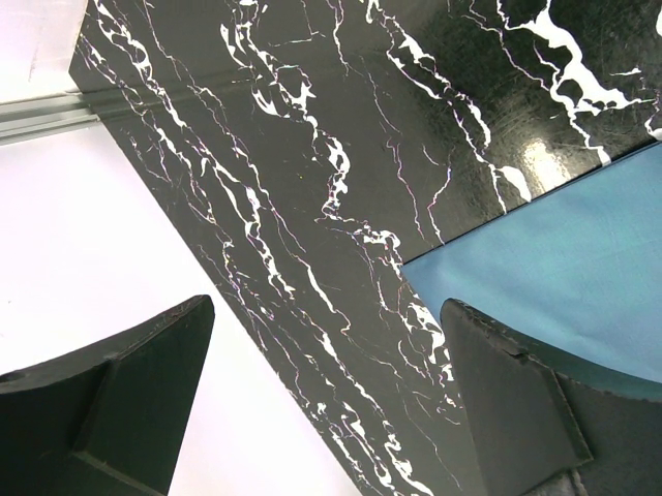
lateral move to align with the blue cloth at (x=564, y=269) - Right by 14.3 cm.
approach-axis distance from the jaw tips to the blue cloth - 6.9 cm.
